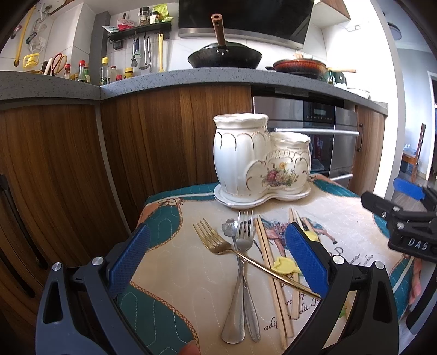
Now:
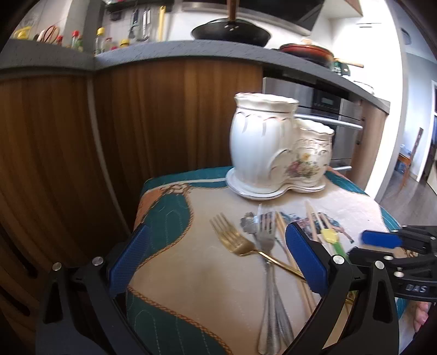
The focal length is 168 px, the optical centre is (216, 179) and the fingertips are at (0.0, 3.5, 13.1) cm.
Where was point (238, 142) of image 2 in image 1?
[218, 158]
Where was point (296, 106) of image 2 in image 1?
[266, 121]
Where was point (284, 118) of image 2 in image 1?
[254, 133]
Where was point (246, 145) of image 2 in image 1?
[223, 159]
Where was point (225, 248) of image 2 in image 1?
[206, 248]
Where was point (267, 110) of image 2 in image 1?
[237, 128]
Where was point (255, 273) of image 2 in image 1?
[230, 268]
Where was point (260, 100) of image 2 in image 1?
[231, 120]
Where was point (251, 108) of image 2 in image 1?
[224, 128]
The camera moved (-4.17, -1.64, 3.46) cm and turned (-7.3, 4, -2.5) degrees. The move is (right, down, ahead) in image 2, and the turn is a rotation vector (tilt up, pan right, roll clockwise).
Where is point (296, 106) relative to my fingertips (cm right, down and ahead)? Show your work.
Same point in image 1: (266, 121)
Lens distortion: too large to triangulate
Depth ≈ 18.3 cm
Right of the camera ≈ 10.3 cm
Down from the camera ≈ -9.4 cm
Offset = (right, down, depth) - fingertips = (10.3, -9.4, 18.3) - (0.0, 3.5, 13.1) = (10.3, -12.9, 5.2) cm
Would closing now pinch that exact spot? no
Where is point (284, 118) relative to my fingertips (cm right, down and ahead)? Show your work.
Same point in image 1: (254, 133)
Lens distortion: too large to triangulate
Depth ≈ 18.2 cm
Right of the camera ≈ 8.2 cm
Down from the camera ≈ -7.4 cm
Offset = (right, down, depth) - fingertips = (8.2, -7.4, 18.2) - (0.0, 3.5, 13.1) = (8.2, -10.9, 5.1) cm
Would closing now pinch that exact spot? no
